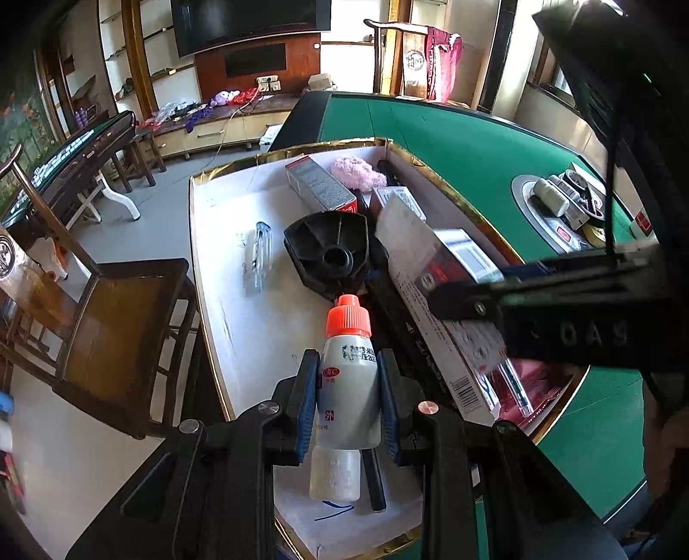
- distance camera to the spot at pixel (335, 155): 257 mm.
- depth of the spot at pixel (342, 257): 184 mm.
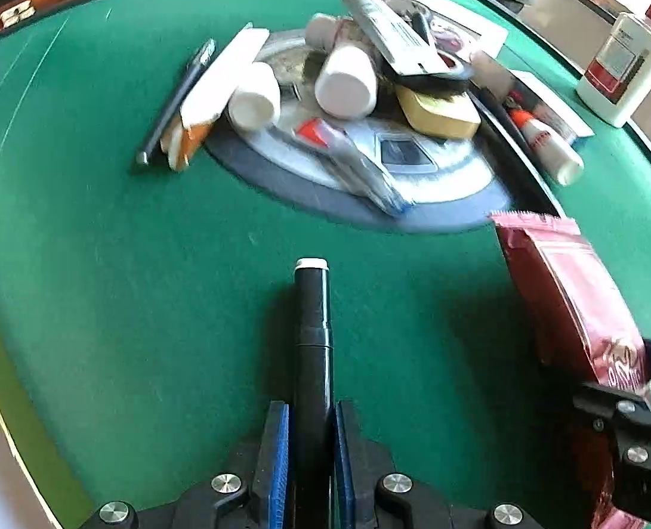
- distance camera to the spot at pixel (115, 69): 242 mm.
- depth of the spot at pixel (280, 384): 137 mm.
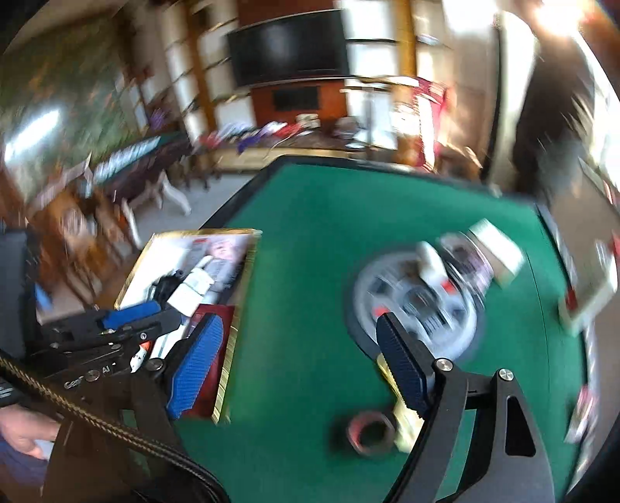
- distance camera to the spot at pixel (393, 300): 325 mm.
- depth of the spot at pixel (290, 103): 1987 mm.
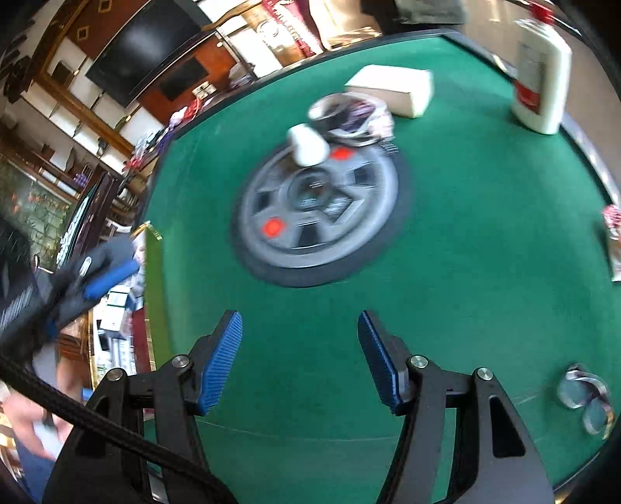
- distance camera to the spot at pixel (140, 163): 1961 mm.
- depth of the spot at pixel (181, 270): 338 mm.
